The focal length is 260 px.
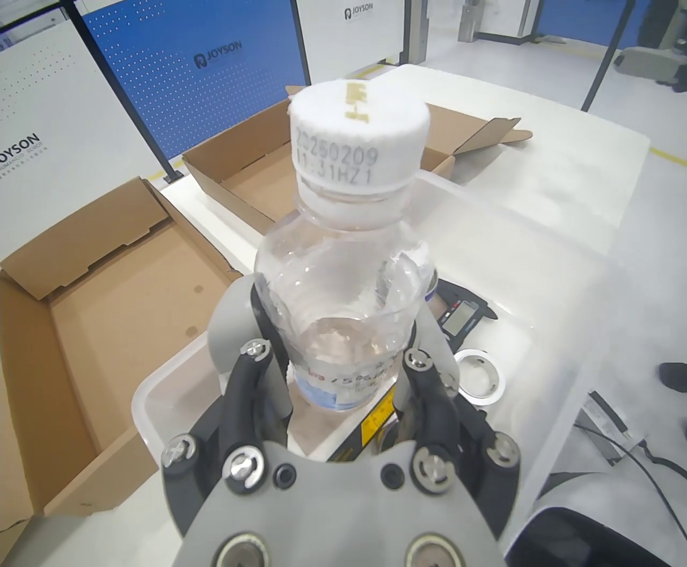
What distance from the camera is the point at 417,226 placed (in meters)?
0.28

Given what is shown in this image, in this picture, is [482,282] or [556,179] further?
[556,179]

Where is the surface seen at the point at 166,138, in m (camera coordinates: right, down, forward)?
(-1.284, -1.167, 1.838)

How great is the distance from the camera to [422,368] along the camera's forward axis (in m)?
0.09

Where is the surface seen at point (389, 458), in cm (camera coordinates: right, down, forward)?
(1.3, 4.1, 6.2)

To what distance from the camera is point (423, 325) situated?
0.11 meters

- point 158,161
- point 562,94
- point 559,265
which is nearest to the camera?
point 559,265

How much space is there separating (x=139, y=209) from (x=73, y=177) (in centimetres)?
204.1

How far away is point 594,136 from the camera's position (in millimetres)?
430

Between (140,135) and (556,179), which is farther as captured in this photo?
(140,135)

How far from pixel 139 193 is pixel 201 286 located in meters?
0.17

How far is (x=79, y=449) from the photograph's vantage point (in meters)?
0.21

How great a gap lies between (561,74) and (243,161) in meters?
3.82

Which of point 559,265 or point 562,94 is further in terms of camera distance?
point 562,94

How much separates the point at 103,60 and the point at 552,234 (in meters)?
2.38

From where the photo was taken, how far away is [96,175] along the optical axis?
166.5 centimetres

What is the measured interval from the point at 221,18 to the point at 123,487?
258.1 cm

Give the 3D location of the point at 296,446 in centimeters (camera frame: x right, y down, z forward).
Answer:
(-3.6, 12.8, 21.5)

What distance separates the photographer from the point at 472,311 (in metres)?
0.25

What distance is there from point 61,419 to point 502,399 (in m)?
0.40

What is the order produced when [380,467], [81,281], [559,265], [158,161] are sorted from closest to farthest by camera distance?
[380,467], [559,265], [81,281], [158,161]

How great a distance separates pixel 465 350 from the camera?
23.5 cm

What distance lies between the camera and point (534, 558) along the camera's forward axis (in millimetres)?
461
